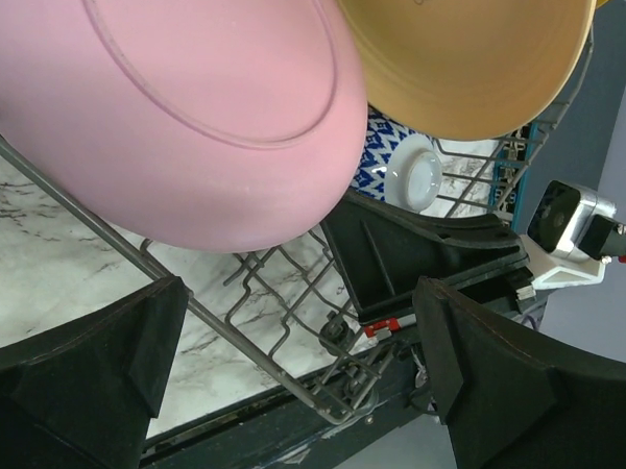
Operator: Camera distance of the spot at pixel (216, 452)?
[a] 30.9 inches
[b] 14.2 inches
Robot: b
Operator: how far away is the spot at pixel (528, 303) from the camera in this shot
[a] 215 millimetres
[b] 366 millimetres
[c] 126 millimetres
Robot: a
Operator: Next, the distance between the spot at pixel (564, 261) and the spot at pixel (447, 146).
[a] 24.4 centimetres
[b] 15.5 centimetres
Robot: a
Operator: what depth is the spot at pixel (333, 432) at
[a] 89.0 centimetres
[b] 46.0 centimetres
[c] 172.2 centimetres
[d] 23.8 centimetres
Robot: b
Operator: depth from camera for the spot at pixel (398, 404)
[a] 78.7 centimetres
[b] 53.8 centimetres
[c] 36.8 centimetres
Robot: b
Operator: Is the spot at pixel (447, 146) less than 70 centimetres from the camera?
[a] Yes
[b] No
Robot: a
